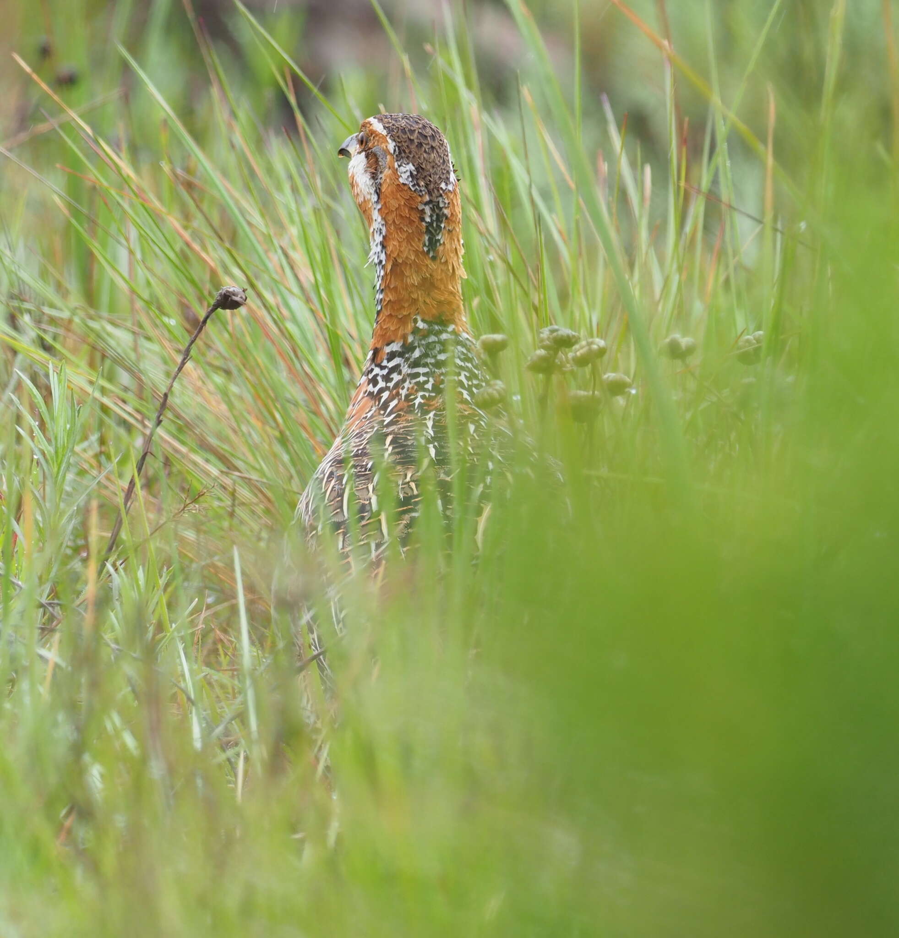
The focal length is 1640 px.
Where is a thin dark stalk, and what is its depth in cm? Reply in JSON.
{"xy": [219, 304], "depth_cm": 42.3}
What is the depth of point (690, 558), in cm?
26.1
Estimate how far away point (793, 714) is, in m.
0.255
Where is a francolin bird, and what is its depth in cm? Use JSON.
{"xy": [403, 343], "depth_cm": 49.4}
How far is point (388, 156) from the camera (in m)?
0.500
